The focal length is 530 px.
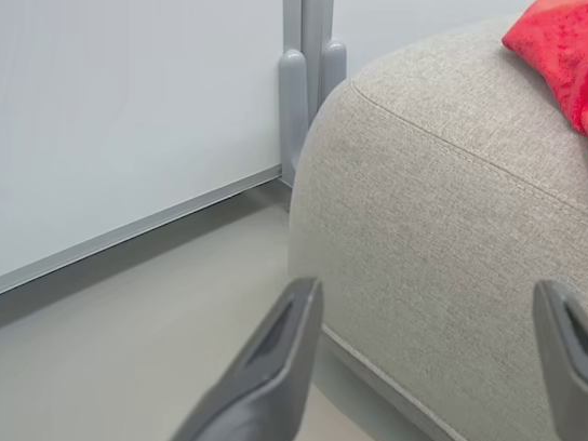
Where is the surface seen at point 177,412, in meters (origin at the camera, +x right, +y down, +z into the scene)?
(-0.114, 0.193, 0.552)

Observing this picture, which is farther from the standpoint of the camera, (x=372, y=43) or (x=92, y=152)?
(x=372, y=43)

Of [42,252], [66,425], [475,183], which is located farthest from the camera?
[42,252]

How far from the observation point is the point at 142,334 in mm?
634

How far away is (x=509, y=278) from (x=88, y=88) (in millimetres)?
444

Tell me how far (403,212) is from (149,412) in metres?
0.351

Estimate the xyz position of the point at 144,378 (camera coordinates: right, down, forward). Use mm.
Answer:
(-153, 167, 586)

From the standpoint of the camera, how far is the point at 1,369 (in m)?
0.597

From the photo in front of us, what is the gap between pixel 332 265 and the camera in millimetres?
440

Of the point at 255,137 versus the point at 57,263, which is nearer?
the point at 57,263

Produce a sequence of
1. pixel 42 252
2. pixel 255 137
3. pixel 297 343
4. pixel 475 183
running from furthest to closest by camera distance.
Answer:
pixel 255 137 → pixel 42 252 → pixel 475 183 → pixel 297 343

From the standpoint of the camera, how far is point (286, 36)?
692 mm

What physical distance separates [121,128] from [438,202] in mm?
386

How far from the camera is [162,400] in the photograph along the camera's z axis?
1.848ft

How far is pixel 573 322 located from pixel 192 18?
58.2 cm

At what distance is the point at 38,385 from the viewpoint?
1.905ft

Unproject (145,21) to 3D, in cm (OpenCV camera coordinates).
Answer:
(-13.9, -19.3, 57.1)

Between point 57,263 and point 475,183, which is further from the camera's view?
point 57,263

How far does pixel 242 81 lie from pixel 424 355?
0.427m

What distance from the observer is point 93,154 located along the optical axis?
1.975ft

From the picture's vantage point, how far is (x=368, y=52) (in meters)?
0.796

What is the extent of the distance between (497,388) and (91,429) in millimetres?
396

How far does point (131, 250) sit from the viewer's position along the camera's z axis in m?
0.750
